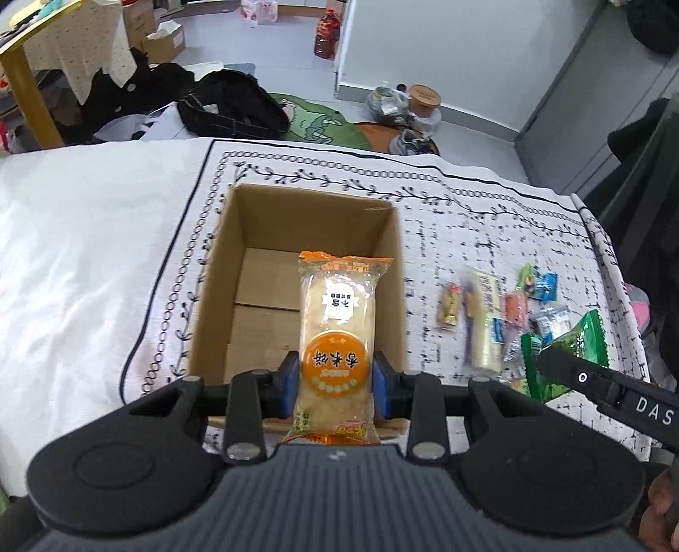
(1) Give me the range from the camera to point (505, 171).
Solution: ~123.0 centimeters
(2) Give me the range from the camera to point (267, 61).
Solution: ~134.6 centimeters
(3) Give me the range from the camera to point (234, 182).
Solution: ~39.4 centimeters
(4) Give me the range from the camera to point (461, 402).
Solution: ~9.2 centimeters
